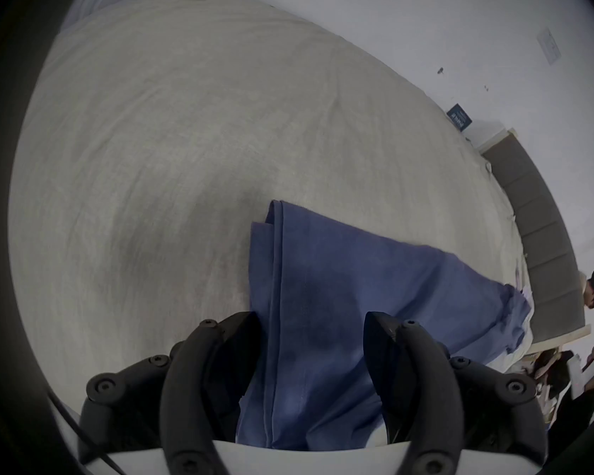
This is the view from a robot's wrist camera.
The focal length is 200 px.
**distance from camera to point [240, 230] in meters?**
Maybe 0.116 m.

**Point [363, 182] — depth in meters?**
The camera is 0.178 m from point [363, 182].

**If you measured from the camera, how much farther would point [219, 250] be than point [217, 338] in meters?**
Point [219, 250] is 0.032 m farther back.

**distance from camera to point [254, 248] in meters?**
Somewhere near 0.114 m.

**which one closer to camera, point [173, 334] or point [476, 154]?**
I'd say point [173, 334].

**Give the 3D distance separating point [240, 230] and point [217, 338]. Report lengths in meters.**
Around 0.063 m, point to point.

**Taking depth into account, what's the distance between point [476, 154] and point [173, 334] in meters?**
Close to 1.266 m.

**How far is point [254, 248] from point [363, 182] in meters?**
roughly 0.123 m

